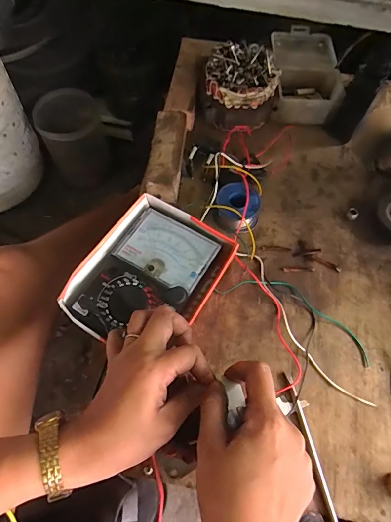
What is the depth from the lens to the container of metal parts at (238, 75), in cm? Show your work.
Edges: (205, 74), (281, 74)
Real size across the view ≈ 10.2 cm
Apparent size = 281 − 205 = 76 px
Focal length ≈ 350 px
Distance from the camera = focal length × real size / apparent size = 350 × 10.2 / 76 = 47.0 cm
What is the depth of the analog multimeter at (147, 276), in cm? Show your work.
Edges: (186, 212), (102, 342)
Real size across the view ≈ 16.9 cm
Apparent size = √((186 − 102)² + (342 − 212)²) = 155 px
Distance from the camera = focal length × real size / apparent size = 350 × 16.9 / 155 = 38.2 cm
